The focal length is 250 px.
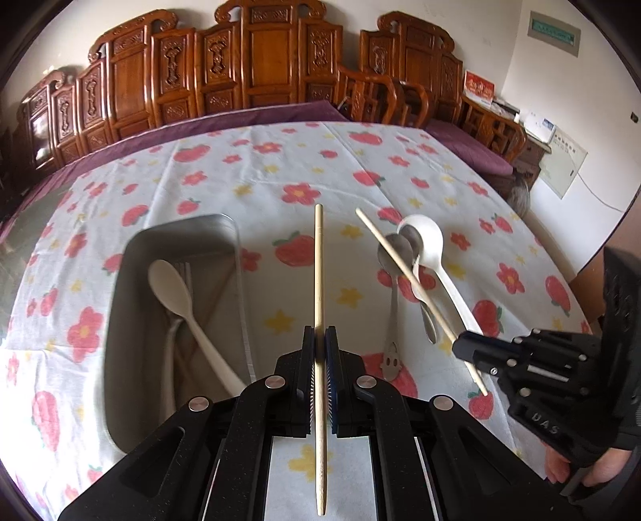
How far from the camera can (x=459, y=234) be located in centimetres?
32.4

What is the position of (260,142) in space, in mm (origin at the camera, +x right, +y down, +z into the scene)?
(-121, -265, 442)

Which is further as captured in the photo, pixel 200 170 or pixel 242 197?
pixel 200 170

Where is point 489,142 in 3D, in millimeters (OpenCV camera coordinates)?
(940, -725, 985)

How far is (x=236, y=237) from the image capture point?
0.22 meters

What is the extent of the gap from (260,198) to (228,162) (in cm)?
14.0

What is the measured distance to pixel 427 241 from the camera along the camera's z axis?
11.02 inches

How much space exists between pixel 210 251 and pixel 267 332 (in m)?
0.11

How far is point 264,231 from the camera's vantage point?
0.29 meters

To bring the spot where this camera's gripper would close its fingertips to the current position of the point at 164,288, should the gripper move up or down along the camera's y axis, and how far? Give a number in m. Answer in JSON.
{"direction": "up", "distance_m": 0.020}

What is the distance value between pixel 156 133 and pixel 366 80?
0.89m

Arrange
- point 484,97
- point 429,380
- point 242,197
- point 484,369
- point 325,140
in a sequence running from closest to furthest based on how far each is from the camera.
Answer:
point 484,369, point 429,380, point 242,197, point 325,140, point 484,97

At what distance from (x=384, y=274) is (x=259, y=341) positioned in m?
0.15

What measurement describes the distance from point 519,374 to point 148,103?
1.43m

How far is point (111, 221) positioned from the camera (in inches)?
11.18

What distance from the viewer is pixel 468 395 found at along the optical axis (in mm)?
185

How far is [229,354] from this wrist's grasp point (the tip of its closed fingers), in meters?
0.11

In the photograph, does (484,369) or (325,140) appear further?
(325,140)

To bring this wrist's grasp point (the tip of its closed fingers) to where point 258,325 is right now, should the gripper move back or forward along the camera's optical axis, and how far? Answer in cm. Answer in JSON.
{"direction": "forward", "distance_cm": 8.6}

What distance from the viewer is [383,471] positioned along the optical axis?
0.04 metres

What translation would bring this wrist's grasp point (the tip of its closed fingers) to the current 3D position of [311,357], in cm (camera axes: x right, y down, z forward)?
(-0.3, -0.1, -3.6)

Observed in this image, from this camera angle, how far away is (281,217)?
30.6 cm

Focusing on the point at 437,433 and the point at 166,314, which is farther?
the point at 166,314

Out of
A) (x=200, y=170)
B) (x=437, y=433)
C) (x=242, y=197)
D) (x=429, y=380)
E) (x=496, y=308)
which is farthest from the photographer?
(x=200, y=170)

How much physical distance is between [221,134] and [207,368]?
20.14 inches

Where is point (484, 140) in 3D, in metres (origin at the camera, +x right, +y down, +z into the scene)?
(0.924, -0.742, 1.011)

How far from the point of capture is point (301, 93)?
3.138ft
